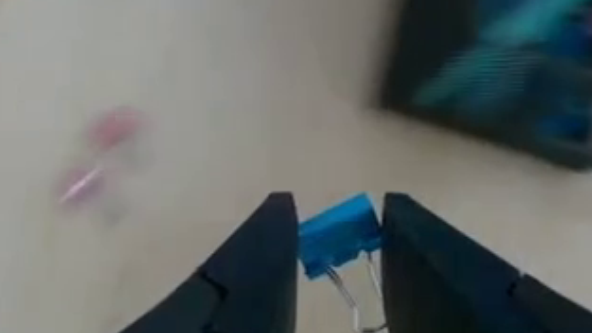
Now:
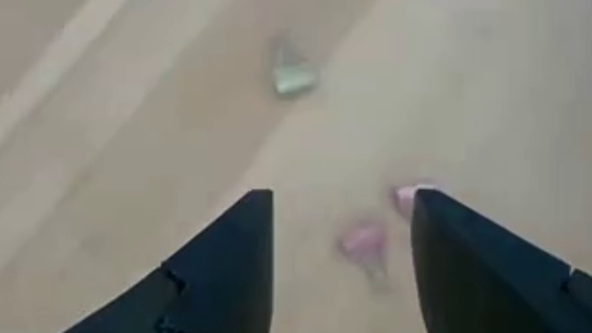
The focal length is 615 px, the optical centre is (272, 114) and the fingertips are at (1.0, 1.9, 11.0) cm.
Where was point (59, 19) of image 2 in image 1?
out of view
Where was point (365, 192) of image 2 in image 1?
[66, 142]
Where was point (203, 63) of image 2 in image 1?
out of view
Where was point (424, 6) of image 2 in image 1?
out of view
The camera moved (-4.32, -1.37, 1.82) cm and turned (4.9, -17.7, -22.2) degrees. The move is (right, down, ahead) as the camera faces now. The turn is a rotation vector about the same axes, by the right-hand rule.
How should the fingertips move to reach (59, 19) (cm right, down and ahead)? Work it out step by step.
In image 1: out of view, so can't triangulate
Estimated depth: about 24.6 cm
Right of the camera = (x - centre x) * depth / focal length = (59 - 272) * 24.6 / 615 = -8.5 cm
Down from the camera = (y - centre y) * depth / focal length = (19 - 114) * 24.6 / 615 = -3.8 cm
From the fingertips = (right, down, depth) - fingertips = (-8.5, -3.8, 24.6) - (1.0, 1.9, 11.0) = (-9.5, -5.7, 13.6) cm
Between the fingers? no
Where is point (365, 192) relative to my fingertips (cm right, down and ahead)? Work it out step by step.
In image 1: (66, 142)
Lens distortion: small
With the camera's turn undone = (66, 142) rotated by (-4.9, 17.7, 22.2) degrees = (253, 151)
Parallax in x = 253 - 365 = -112 px
Pixels from centre = 253 - 272 = -19 px
Depth = (focal length * move right - pixels from centre * move ahead) / parallax = (615 * (-4.32) - (-19) * 1.82) / (-112) = (-2656.8 - (-34.58)) / (-112) = -2622.22 / (-112) = 23.4 cm
Right of the camera = (x - centre x) * depth / focal length = (365 - 272) * 23.4 / 615 = 3.5 cm
Down from the camera = (y - centre y) * depth / focal length = (192 - 114) * 23.4 / 615 = 3.0 cm
From the fingertips = (right, down, depth) - fingertips = (3.5, 3.0, 23.4) - (1.0, 1.9, 11.0) = (2.5, 1.1, 12.4) cm
Between the fingers? no
